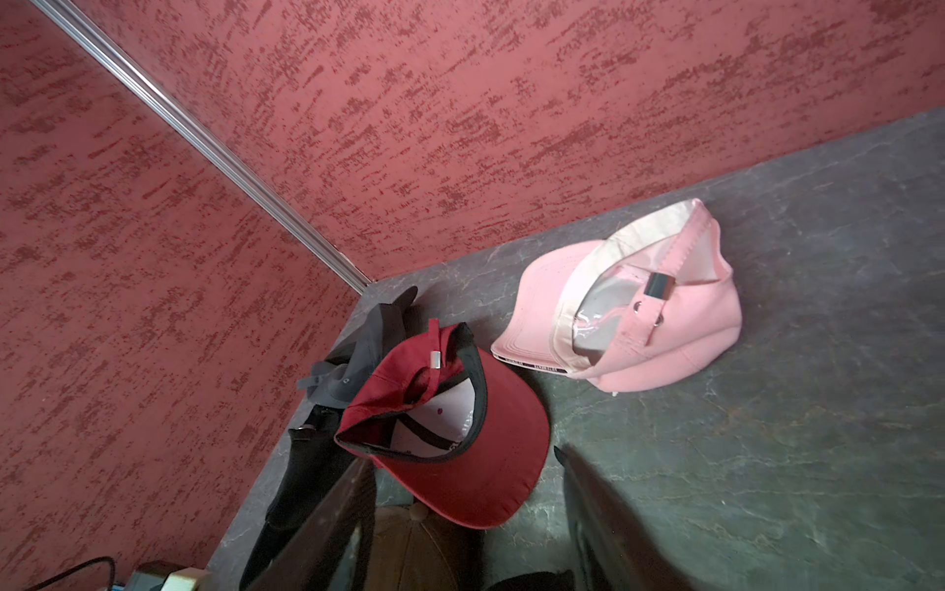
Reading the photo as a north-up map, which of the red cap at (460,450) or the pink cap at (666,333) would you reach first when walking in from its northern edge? the pink cap
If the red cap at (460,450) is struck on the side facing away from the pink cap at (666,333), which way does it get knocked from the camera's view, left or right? right
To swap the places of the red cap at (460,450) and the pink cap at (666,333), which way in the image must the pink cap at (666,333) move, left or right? left
